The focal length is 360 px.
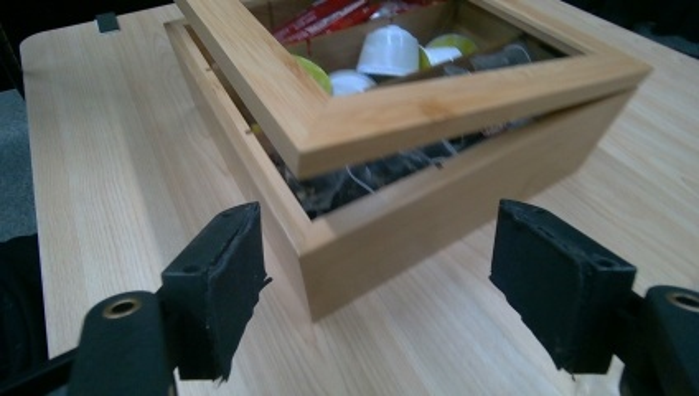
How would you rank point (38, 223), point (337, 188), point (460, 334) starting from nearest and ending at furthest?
point (337, 188) → point (460, 334) → point (38, 223)

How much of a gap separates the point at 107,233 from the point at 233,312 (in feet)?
0.686

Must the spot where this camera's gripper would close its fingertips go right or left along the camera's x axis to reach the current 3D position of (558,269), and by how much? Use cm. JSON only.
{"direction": "right", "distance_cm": 3.5}

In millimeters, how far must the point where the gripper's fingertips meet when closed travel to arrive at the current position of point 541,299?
50

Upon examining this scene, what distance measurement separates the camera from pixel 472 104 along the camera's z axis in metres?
0.155

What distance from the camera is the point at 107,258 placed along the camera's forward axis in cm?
22.3

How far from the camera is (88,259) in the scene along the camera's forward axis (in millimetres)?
223

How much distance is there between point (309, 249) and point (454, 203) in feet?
0.280

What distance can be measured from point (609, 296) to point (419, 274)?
0.152 meters

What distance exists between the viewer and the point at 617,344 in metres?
0.068

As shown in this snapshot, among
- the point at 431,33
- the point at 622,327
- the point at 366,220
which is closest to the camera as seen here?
the point at 622,327

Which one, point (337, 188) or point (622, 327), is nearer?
point (622, 327)

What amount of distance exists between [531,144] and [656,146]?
0.186 m

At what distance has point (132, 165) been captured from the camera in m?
0.273

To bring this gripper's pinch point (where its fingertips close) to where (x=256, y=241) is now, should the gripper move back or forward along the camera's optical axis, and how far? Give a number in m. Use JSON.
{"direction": "back", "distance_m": 0.021}

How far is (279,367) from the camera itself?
183mm

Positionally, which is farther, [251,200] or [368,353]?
[251,200]

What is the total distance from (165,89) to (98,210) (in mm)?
140

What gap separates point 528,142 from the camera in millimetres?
186

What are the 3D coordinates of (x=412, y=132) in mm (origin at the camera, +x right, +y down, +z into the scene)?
(26, -26, 143)

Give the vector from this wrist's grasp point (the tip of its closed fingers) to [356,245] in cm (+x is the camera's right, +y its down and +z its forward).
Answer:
(-0.5, 1.5, 4.9)

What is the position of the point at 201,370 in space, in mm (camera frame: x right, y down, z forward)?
(-28, 33, 69)

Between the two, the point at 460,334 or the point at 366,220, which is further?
the point at 460,334

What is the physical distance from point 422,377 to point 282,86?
0.155 metres

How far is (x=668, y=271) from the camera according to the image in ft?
0.722

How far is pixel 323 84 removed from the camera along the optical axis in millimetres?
230

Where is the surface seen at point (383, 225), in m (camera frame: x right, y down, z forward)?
(0.015, 0.012, 0.161)
